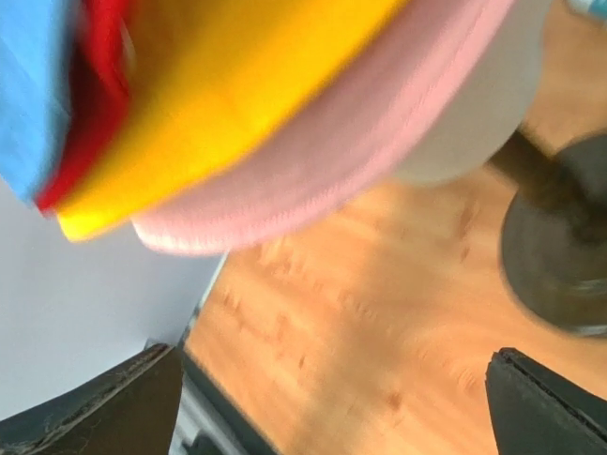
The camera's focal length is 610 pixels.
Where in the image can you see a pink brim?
[358, 135]
